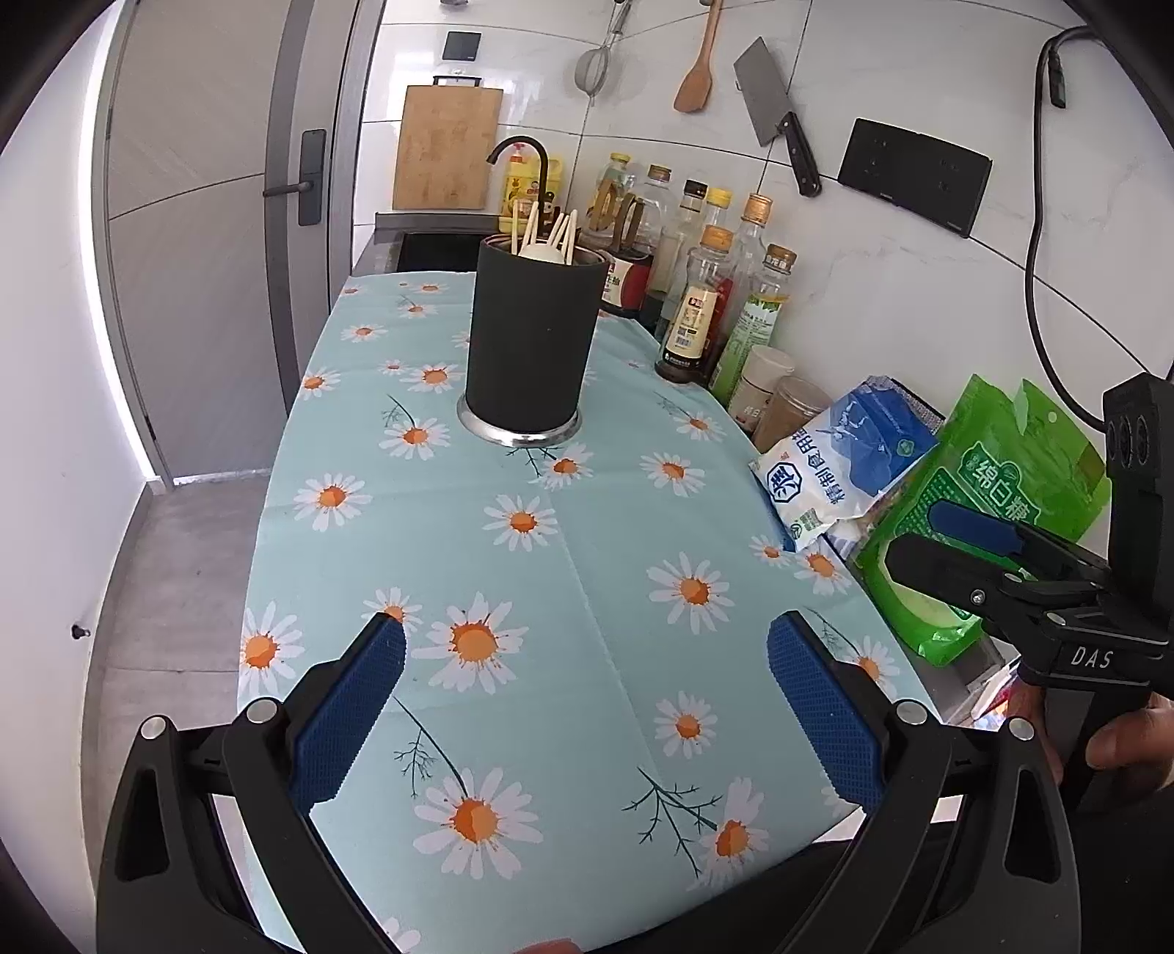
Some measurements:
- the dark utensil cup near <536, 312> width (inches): 4
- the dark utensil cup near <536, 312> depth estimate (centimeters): 32
